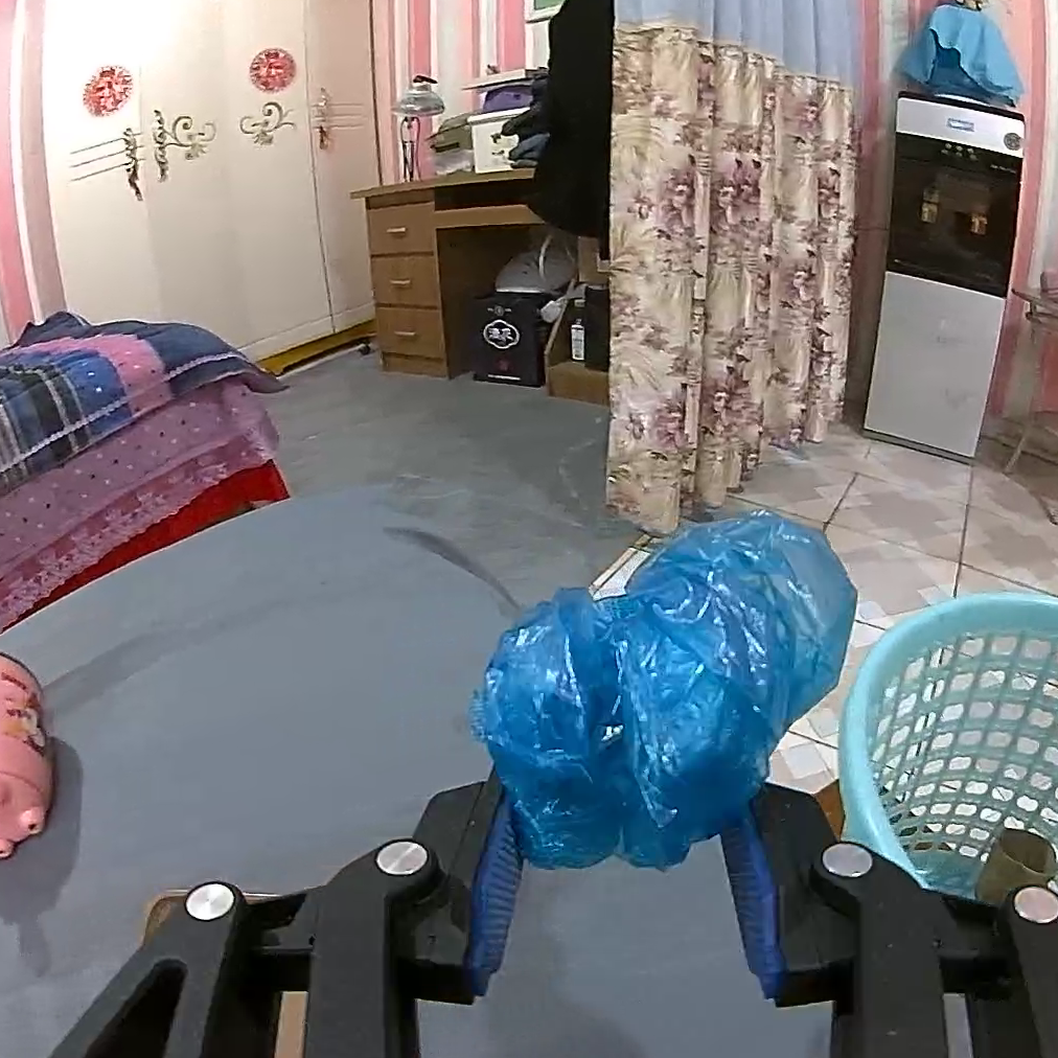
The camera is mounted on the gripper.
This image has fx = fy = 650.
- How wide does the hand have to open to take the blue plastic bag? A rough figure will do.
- 4 centimetres
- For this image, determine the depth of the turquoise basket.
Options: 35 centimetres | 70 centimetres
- 35 centimetres
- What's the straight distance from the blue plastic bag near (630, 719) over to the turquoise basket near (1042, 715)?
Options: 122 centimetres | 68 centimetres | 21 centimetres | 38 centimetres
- 38 centimetres
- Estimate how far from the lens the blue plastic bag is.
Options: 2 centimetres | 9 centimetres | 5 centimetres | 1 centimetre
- 9 centimetres
